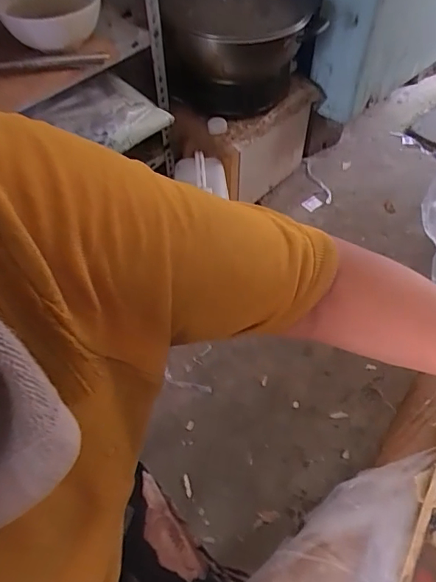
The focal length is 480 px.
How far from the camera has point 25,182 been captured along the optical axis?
192 millimetres

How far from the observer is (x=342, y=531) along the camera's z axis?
1.507 feet

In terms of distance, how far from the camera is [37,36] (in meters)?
0.787

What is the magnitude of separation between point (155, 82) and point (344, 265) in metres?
0.854

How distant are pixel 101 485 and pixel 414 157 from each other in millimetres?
1458

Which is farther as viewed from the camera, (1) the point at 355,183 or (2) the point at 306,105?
(1) the point at 355,183

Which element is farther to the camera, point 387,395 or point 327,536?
point 387,395

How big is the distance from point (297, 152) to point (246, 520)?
916 mm

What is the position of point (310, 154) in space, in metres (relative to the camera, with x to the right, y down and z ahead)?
(0.299, -0.440, 1.518)

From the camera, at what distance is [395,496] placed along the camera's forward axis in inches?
18.47

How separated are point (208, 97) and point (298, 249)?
86.9 cm

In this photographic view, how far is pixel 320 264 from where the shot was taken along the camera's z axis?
0.996ft

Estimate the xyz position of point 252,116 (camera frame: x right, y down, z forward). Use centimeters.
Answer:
(8.0, -40.6, 110.0)

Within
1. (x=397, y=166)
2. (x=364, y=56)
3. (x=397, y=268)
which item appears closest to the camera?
(x=397, y=268)

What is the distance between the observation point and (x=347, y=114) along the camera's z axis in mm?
1241

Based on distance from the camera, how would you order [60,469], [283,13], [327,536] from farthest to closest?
1. [283,13]
2. [327,536]
3. [60,469]

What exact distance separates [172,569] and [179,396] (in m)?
0.554

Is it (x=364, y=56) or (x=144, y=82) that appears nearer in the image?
(x=144, y=82)

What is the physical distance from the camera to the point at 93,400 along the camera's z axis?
253 mm

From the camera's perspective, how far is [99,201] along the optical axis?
0.691 feet

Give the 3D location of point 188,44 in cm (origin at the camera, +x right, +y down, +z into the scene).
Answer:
(-6.2, -52.2, 99.8)

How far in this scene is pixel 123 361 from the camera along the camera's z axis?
26.5 centimetres

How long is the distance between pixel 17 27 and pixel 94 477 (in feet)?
2.519
